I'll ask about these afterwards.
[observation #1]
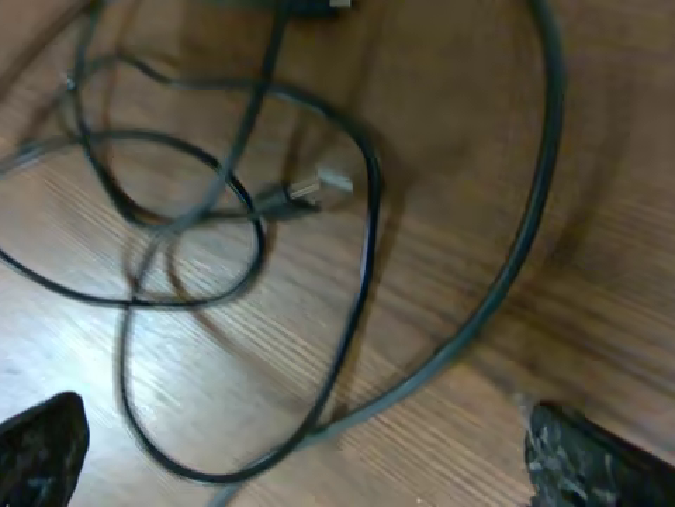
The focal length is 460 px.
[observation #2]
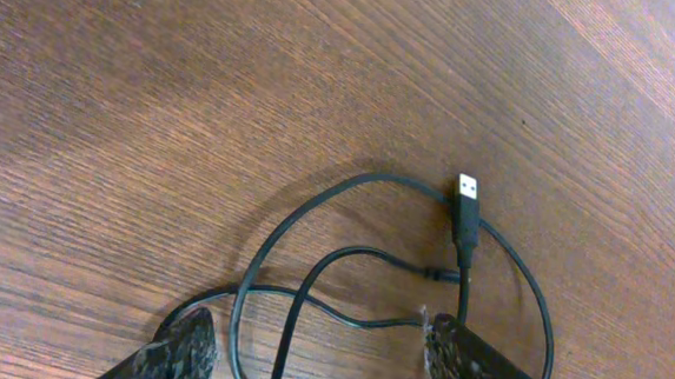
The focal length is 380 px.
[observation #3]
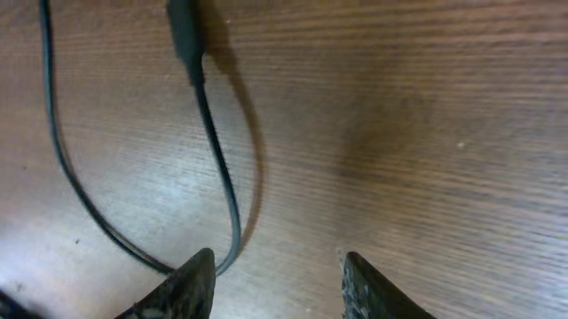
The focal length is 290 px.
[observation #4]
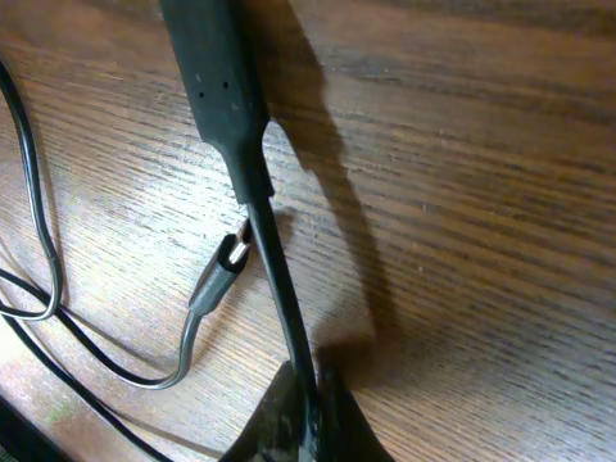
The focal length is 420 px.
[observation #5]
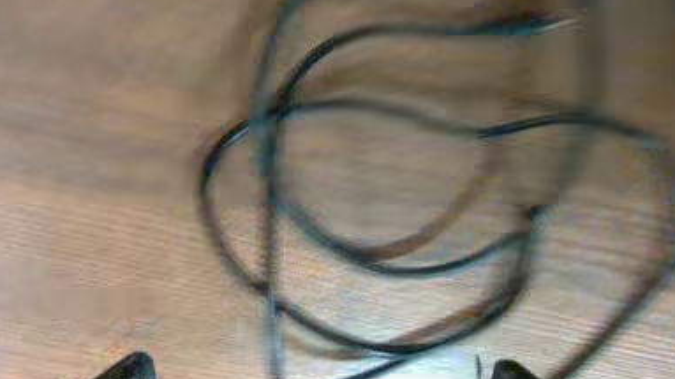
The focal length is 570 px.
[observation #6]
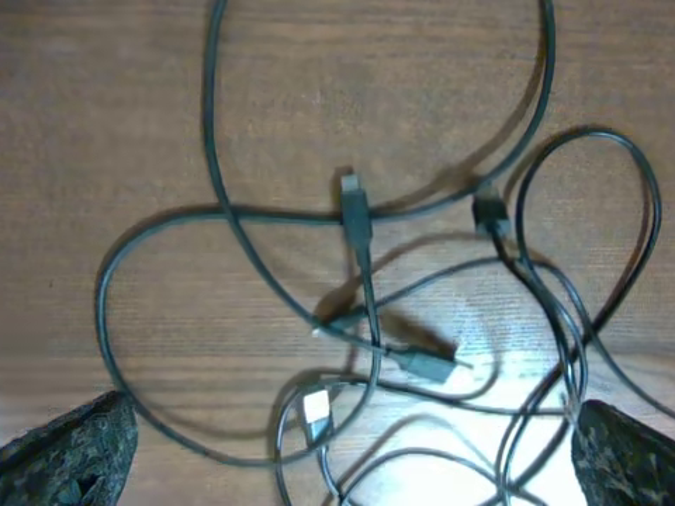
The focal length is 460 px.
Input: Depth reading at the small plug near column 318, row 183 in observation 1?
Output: about 15.0cm
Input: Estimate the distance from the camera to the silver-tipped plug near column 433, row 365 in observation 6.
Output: about 21.5cm
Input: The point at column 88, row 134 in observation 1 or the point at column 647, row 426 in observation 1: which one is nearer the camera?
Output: the point at column 647, row 426 in observation 1
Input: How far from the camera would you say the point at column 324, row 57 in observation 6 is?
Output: about 19.8cm
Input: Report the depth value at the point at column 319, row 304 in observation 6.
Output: about 22.2cm
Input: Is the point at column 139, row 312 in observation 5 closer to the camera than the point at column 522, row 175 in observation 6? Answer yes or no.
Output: yes
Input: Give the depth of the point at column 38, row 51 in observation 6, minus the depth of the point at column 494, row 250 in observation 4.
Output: 12.8cm
